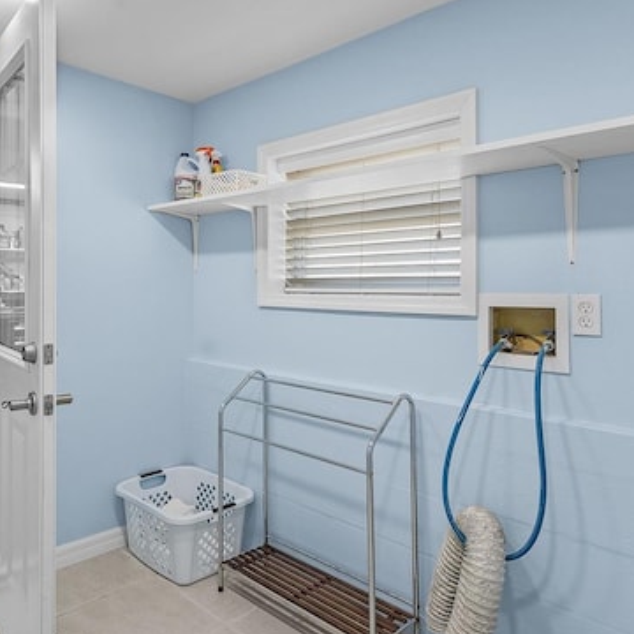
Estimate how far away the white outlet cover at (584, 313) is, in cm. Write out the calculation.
Endpoints: (586, 293), (586, 337)
Actual size ≈ 12.0 cm
Size in the image = 337 − 293 = 44 px
Focal length ≈ 580 px
Depth = focal length × actual size ÷ size in the image = 580 × 12.0 ÷ 44 = 158.2 cm
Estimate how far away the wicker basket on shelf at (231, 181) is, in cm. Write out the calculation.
Endpoints: (201, 186), (263, 175)
Actual size ≈ 26.2 cm
Size in the image = √((263 − 201)² + (186 − 175)²) = 63 px
Depth = focal length × actual size ÷ size in the image = 580 × 26.2 ÷ 63 = 241.2 cm
